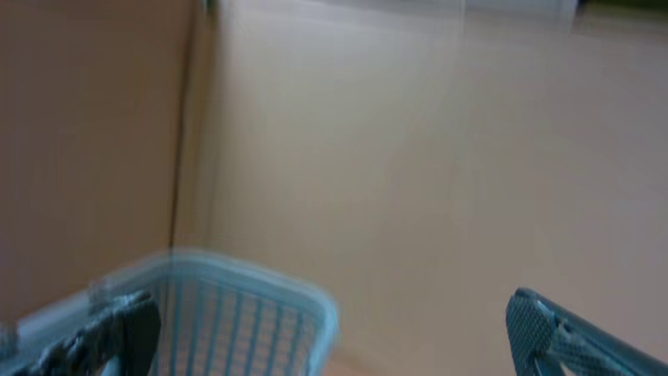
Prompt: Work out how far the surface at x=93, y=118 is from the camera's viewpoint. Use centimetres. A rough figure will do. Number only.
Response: 58

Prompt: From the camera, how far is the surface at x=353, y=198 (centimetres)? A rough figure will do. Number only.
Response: 73

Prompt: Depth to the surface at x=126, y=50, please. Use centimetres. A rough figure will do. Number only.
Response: 60

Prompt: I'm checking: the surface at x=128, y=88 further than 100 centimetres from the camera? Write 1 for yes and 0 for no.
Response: 0

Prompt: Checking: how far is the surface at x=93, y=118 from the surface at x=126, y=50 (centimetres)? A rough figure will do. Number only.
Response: 14

